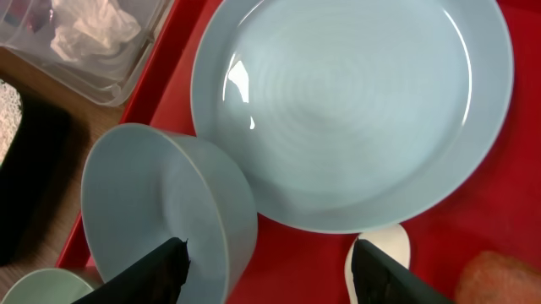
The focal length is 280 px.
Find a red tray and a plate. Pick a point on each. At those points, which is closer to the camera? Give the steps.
Red tray: pixel (485, 219), depth ≈ 15.2 cm
Plate: pixel (352, 89), depth ≈ 17.9 cm
Comparison: 15.2 < 17.9
Closer to the camera: red tray
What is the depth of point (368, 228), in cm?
15.0
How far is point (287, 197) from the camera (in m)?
0.181
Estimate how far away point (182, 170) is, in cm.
19.9
